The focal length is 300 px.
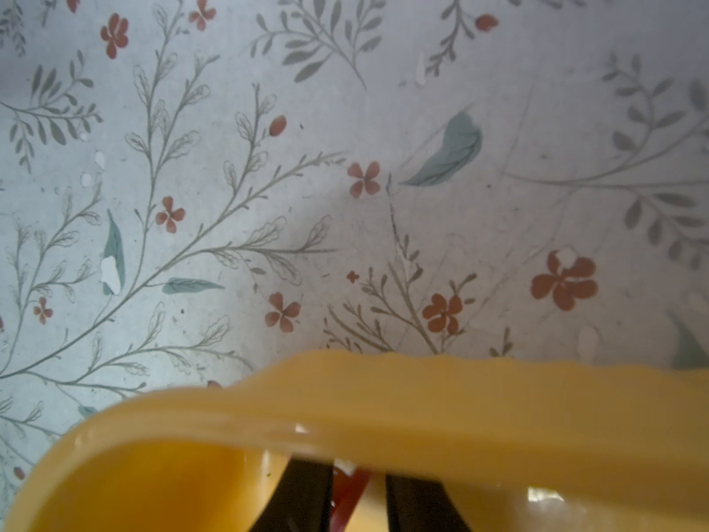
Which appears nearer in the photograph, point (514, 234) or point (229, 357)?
point (514, 234)

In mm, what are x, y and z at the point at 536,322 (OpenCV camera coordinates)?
(56, 16, 90)

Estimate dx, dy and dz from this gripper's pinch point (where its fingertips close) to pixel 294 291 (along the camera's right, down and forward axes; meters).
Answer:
(-0.024, -0.040, 0.016)

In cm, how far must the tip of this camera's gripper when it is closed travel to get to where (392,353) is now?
2.5

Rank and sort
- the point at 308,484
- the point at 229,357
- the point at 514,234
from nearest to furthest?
the point at 308,484
the point at 514,234
the point at 229,357

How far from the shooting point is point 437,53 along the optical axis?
9.6cm

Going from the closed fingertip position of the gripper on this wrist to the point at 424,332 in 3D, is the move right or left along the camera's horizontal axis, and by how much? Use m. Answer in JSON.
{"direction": "right", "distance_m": 0.022}

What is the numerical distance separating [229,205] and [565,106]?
120 mm

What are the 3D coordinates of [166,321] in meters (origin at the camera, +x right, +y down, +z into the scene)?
(-0.082, 0.022, 0.131)

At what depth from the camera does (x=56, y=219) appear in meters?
0.145

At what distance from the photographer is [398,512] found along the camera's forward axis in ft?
0.215

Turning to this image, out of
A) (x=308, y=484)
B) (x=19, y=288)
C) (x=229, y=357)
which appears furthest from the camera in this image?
(x=19, y=288)

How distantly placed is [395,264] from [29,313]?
18.6cm

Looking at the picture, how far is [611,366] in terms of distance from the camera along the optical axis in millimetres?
86

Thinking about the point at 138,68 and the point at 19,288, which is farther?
the point at 19,288

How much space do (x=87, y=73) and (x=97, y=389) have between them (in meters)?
0.138

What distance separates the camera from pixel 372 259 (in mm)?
104

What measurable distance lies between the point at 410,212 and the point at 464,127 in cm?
3.0

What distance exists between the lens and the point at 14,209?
152 millimetres

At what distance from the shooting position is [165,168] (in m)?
0.128

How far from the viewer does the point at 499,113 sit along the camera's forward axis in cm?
9.2

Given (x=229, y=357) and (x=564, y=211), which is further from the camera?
(x=229, y=357)

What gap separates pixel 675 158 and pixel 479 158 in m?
0.051

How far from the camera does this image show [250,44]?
116 millimetres

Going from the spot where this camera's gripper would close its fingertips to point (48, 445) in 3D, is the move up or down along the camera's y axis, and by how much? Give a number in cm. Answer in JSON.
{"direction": "down", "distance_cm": 3.4}

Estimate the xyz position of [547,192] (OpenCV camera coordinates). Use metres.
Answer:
(0.058, -0.021, 0.089)

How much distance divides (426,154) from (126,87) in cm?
13.6
